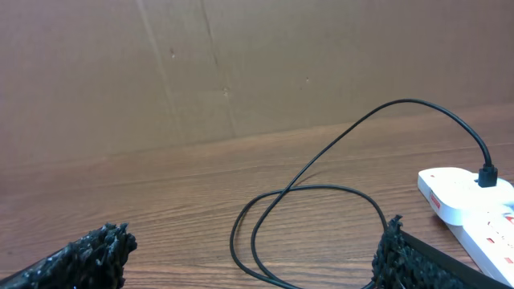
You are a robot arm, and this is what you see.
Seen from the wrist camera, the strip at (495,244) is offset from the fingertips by 9 in to the right.
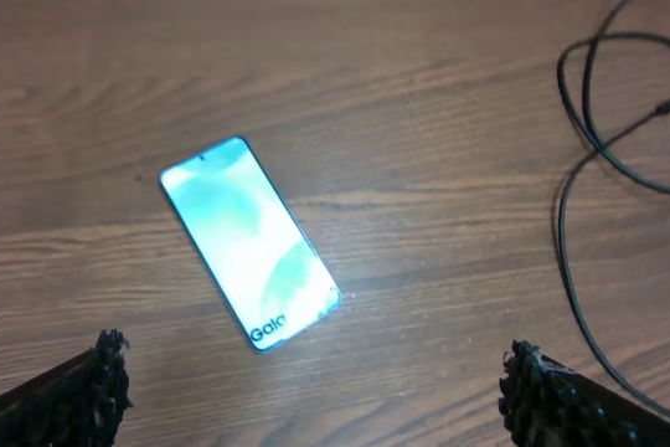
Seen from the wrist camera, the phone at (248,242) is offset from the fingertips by 2 in to the left.
